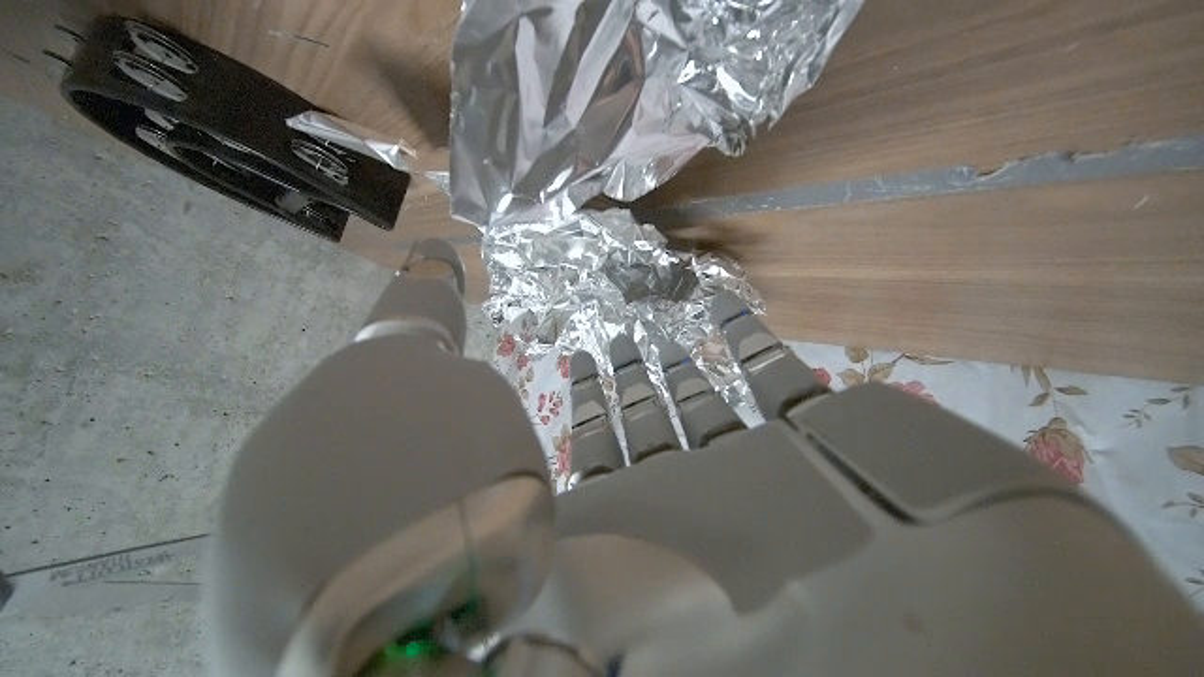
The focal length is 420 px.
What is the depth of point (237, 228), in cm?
67.9
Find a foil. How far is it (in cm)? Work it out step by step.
Location: (604, 85)
Opposite edges: (452, 112), (781, 112)
Span in pixels = 781 − 452 = 329 px
Real span ≈ 11.4 cm
Depth = focal length × real span / span in pixels = 420 × 11.4 / 329 = 14.6 cm
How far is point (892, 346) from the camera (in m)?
0.40
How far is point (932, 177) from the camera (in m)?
0.19
